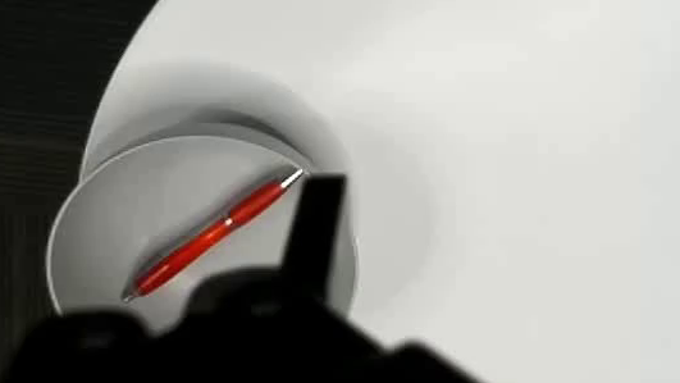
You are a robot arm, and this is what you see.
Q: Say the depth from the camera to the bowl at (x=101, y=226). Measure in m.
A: roughly 0.563m
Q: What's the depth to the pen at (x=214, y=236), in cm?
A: roughly 57.5cm
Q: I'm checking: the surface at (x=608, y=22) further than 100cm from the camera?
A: no
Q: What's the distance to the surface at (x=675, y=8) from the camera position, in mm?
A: roughly 541mm
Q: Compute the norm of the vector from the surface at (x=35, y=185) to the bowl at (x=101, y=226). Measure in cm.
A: roughly 92.4cm
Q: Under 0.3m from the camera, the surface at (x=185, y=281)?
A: no
